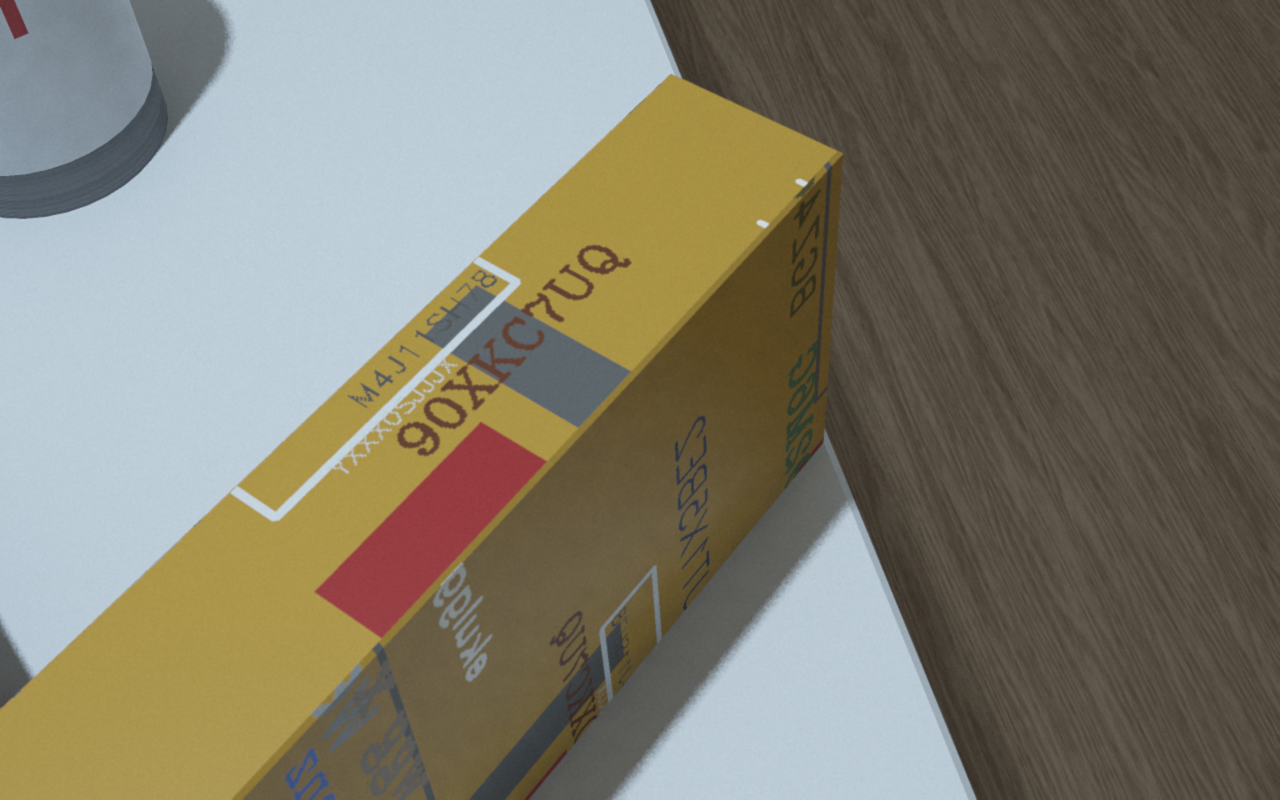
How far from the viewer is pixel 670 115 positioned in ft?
0.99

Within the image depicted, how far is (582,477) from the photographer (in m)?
0.27

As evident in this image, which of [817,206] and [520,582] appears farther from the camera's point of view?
[817,206]

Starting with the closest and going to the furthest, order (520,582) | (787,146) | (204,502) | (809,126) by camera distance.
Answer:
1. (520,582)
2. (787,146)
3. (204,502)
4. (809,126)

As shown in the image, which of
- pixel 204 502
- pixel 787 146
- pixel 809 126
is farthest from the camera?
pixel 809 126

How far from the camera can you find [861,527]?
0.35m

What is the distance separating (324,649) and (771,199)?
0.359 ft

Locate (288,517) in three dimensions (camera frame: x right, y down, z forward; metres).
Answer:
(-0.053, 0.018, 0.251)

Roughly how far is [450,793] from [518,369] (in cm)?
7.4

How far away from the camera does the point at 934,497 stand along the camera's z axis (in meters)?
1.24

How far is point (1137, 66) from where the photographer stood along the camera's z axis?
1.51 meters

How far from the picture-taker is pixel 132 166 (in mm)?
422

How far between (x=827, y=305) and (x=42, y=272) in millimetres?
200

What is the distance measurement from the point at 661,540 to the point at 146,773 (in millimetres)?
112

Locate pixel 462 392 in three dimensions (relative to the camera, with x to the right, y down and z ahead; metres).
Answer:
(-0.028, -0.001, 0.264)

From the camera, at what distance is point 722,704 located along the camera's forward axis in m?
0.33

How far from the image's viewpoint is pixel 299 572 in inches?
9.66

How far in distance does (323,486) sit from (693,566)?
3.86 inches

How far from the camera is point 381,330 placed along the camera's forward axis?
38.9 cm

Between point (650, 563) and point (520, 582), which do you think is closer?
point (520, 582)

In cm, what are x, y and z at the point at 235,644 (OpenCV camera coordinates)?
(-5.8, 3.5, 23.8)

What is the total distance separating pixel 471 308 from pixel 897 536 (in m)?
0.97
